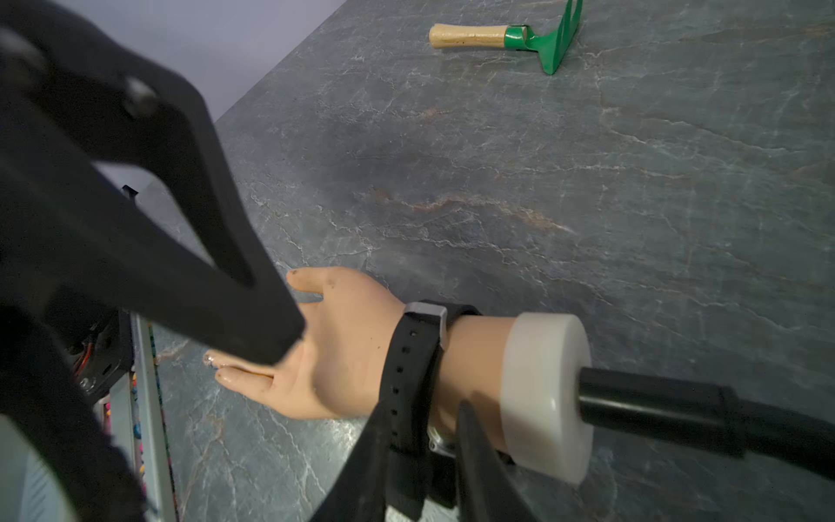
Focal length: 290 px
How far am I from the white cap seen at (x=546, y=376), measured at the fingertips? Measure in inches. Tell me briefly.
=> I estimate 1.6 inches.
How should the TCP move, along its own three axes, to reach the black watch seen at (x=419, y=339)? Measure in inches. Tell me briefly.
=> 0.0 inches to the left, 0.4 inches up and 0.9 inches forward.
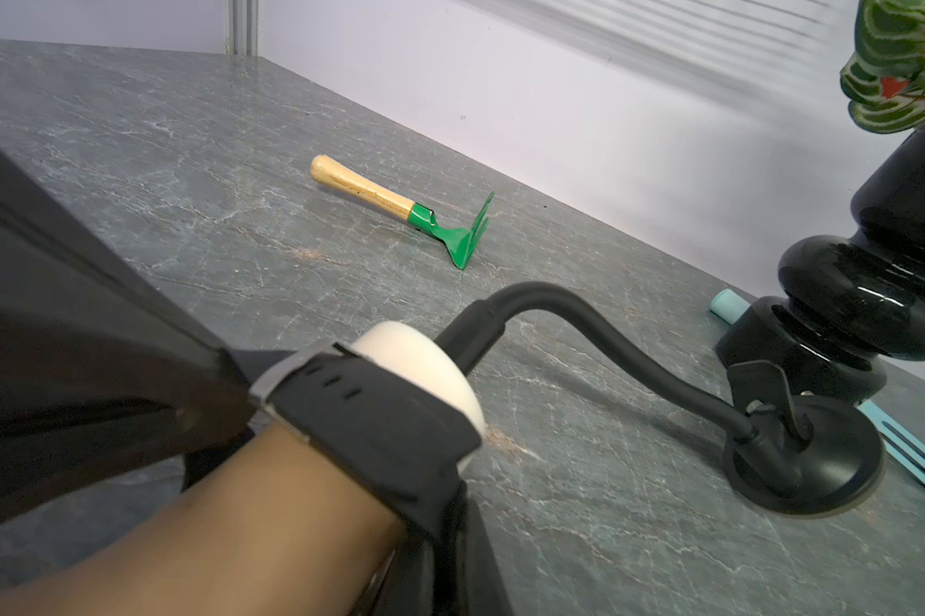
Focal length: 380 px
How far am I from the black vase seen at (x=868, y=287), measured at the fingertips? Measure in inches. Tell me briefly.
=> I estimate 12.9 inches.
